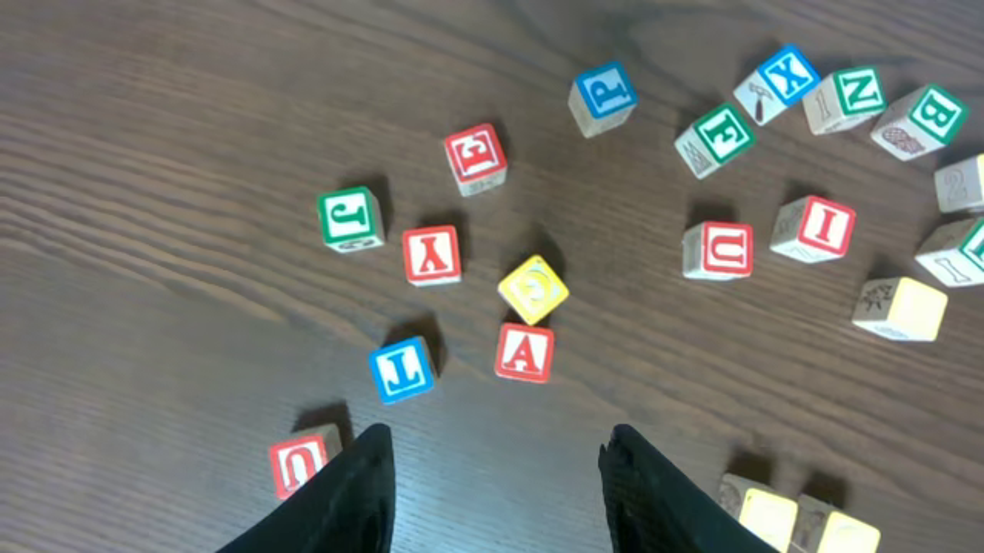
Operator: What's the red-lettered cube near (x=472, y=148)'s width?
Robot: The red-lettered cube near (x=472, y=148): about 3.1 cm.
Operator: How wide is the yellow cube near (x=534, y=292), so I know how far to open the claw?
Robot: Looks like 3.1 cm.
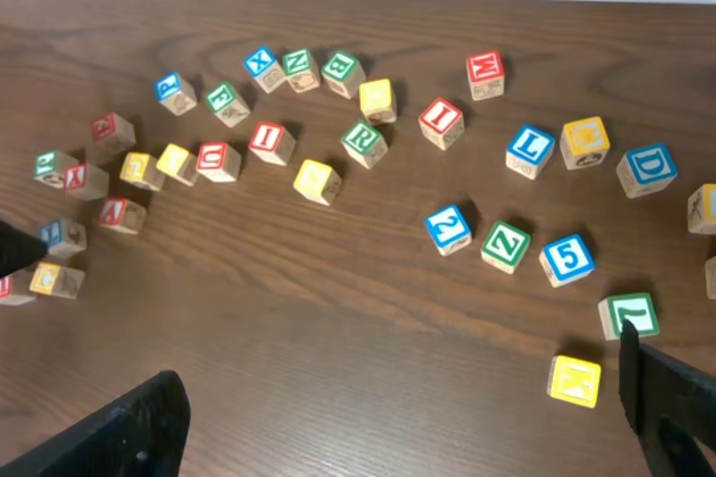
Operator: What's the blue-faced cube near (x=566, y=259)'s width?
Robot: The blue-faced cube near (x=566, y=259): about 3.5 cm.
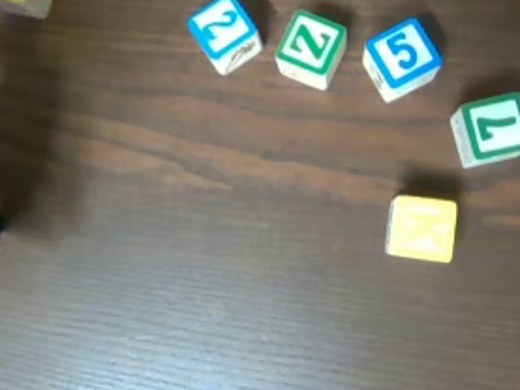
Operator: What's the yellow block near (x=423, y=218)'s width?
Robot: The yellow block near (x=423, y=218): about 3.2 cm.
